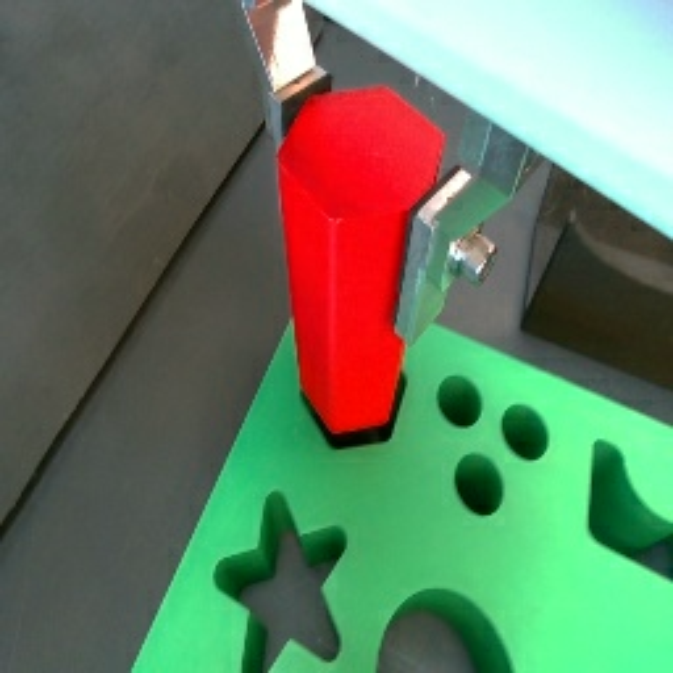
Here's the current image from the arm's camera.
Query: From where this photo was taken, how far away is pixel (x=482, y=361)?
Result: 20.9 centimetres
Query: Need depth of pixel (x=350, y=322) from the camera.
Result: 14.1 centimetres
Query: Find the distance between pixel (x=190, y=169) and the camera.
Result: 32.4 centimetres
